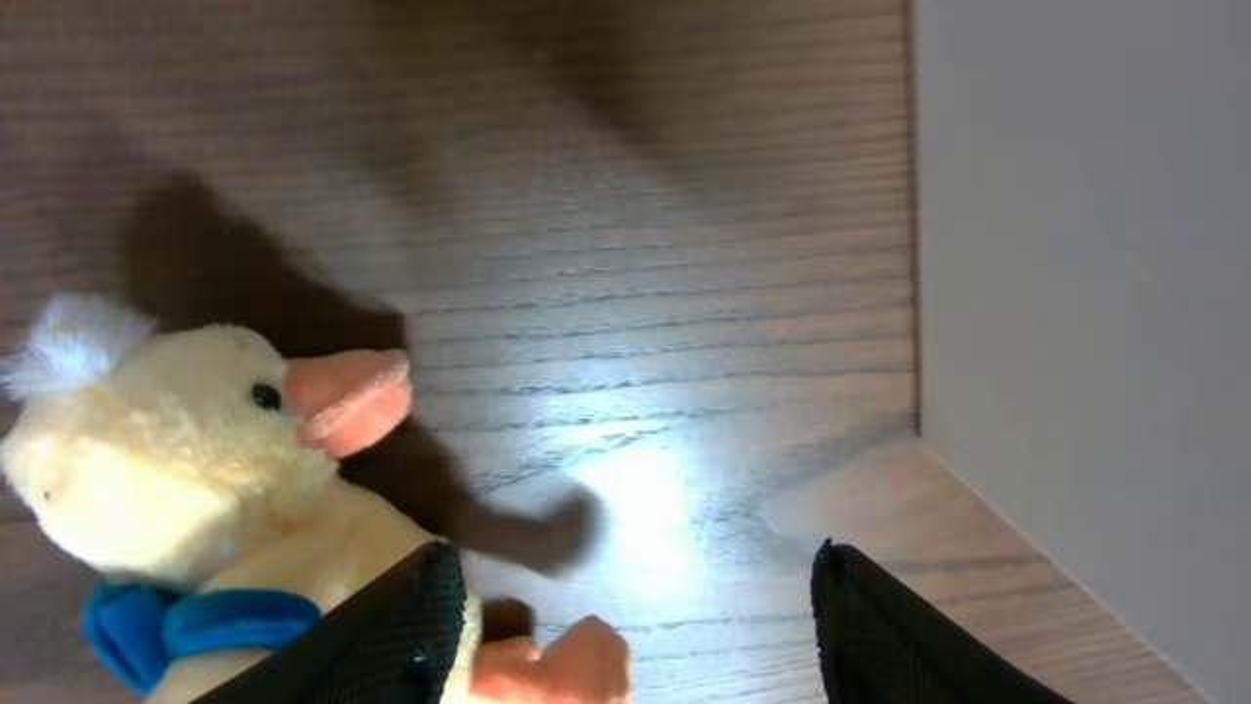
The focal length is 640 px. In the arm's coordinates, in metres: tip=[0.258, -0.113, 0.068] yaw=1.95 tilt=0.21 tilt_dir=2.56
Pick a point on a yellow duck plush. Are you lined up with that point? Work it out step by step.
Yellow duck plush: pixel (176, 442)
Going straight down, the gripper lands at: (576, 379)
Error right in the picture ~ -0.074 m
Error up in the picture ~ 0.012 m (as if seen from straight overhead; perspective puts the point's pixel below the landing spot)
Picture right, in the arm's axes = (cos(yaw), sin(yaw)) = (cos(1.95), sin(1.95)) = (-0.370, 0.929)
Picture up, in the arm's axes = (-sin(yaw), cos(yaw)) = (-0.929, -0.370)
Move = error right * picture right + error up * picture up = -0.074 * (-0.370, 0.929) + 0.012 * (-0.929, -0.370) = (0.016, -0.073) m
Goal = tip + move = (0.258, -0.113) + (0.016, -0.073) = (0.274, -0.186) m
Length of the move = sqrt(0.016**2 + (-0.073)**2) = 0.075 m
Lined up (within 0.02 m)? 0.075 >= 0.02, so no
